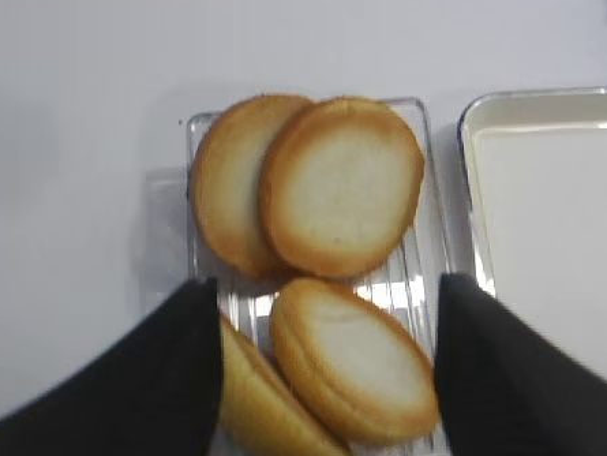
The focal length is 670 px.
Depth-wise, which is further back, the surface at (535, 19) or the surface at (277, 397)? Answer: I think the surface at (535, 19).
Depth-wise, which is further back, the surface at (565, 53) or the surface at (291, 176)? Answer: I think the surface at (565, 53).
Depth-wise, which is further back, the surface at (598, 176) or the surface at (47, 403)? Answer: I think the surface at (598, 176).
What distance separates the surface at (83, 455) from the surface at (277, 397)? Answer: The distance is about 20.7 centimetres.
